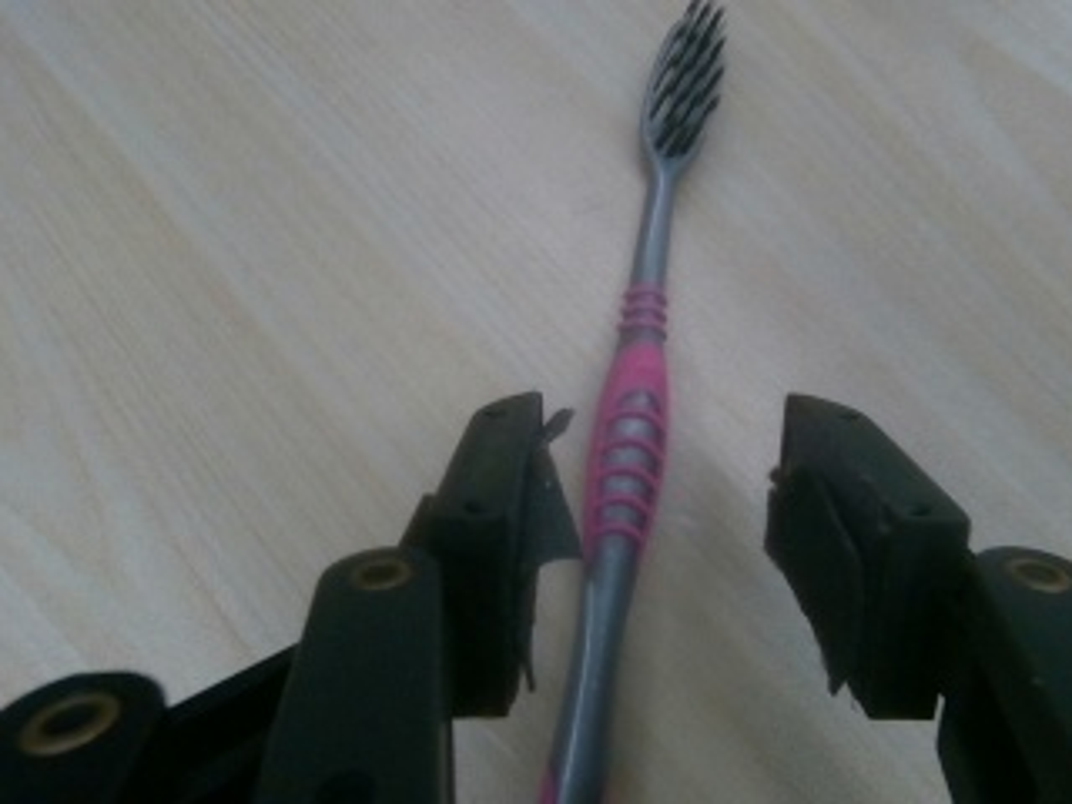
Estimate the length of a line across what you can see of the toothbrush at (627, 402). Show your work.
Actual span: about 1.2 cm
Opposite edges: (599, 398), (669, 408)
Span in the image = sqrt((669 - 599)^2 + (408 - 398)^2) = 71 px
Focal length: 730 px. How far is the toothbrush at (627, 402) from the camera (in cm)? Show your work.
Depth = focal length * actual span / span in the image = 730 * 1.2 / 71 = 12.3 cm
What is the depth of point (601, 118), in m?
0.147
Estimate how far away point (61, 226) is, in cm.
14.5
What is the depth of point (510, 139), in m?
0.147
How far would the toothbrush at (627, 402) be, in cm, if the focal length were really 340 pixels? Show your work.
Depth = focal length * actual span / span in the image = 340 * 1.2 / 71 = 5.7 cm
